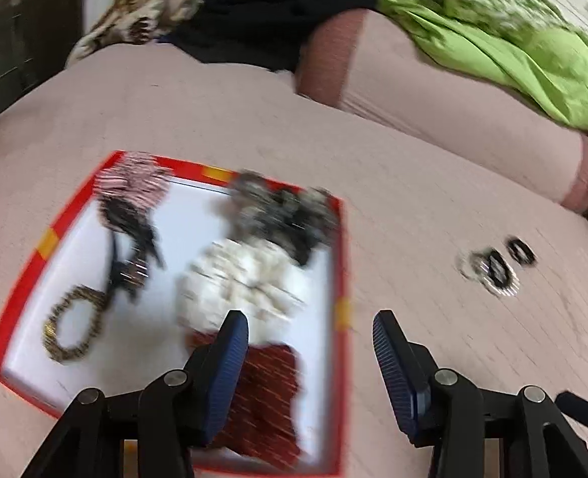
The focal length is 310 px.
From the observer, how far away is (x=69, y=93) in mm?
422

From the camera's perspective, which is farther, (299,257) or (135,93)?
(135,93)

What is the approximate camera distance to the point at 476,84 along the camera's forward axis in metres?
0.50

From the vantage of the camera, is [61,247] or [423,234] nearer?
[61,247]

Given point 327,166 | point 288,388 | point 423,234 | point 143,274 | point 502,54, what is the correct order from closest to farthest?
point 288,388
point 143,274
point 423,234
point 327,166
point 502,54

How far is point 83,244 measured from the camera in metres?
0.24

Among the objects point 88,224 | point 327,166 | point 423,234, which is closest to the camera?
point 88,224

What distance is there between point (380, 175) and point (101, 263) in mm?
364

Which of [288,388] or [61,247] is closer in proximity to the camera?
[288,388]

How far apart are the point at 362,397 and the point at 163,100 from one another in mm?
491

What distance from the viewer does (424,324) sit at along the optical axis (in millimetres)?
272

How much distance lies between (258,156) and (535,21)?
2.125ft

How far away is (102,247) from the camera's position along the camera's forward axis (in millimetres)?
241

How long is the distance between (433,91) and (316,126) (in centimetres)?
26.6

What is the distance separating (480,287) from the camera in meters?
0.32

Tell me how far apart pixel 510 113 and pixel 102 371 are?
0.78 meters

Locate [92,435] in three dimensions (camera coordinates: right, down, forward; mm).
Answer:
(-49, 47, 51)

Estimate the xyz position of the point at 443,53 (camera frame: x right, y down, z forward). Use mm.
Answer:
(279, -355, 460)

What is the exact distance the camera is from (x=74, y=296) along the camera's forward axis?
0.20 meters

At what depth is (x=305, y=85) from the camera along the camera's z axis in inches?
23.22

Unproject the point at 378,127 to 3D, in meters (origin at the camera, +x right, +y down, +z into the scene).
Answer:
(0.157, -0.211, 0.542)

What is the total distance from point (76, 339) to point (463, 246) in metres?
0.43

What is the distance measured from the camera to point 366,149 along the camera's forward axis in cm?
46.7
